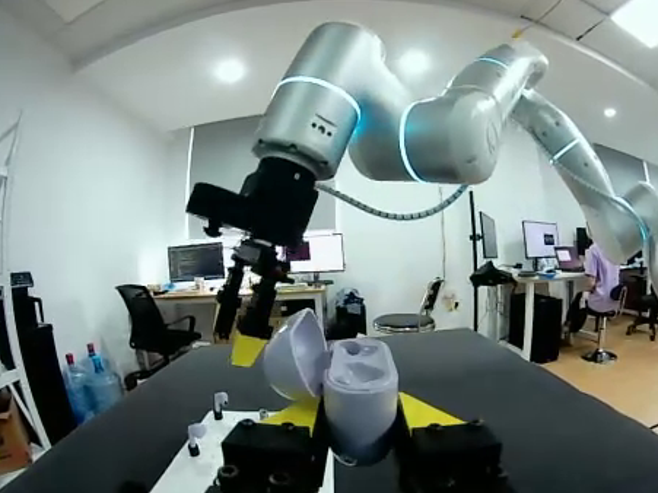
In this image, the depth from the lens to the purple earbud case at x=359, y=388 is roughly 9 cm.
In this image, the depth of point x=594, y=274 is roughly 155 cm.
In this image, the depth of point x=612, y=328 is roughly 211 cm.
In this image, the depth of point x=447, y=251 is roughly 278 cm.
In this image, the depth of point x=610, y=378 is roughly 120 cm.
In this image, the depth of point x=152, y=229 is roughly 269 cm.
